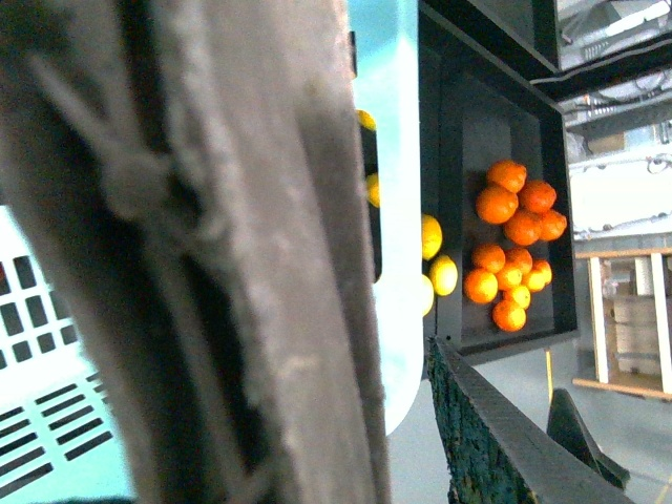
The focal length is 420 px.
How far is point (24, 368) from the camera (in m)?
0.268
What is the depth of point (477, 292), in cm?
86.5
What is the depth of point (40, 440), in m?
0.242
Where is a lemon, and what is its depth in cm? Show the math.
Position in the image: (444, 270)
Edges: (443, 255), (443, 295)
Size in pixels = 295 - 255 = 40 px
Real size ≈ 7.7 cm
Depth = focal length · real size / size in pixels = 420 · 7.7 / 40 = 80.8 cm
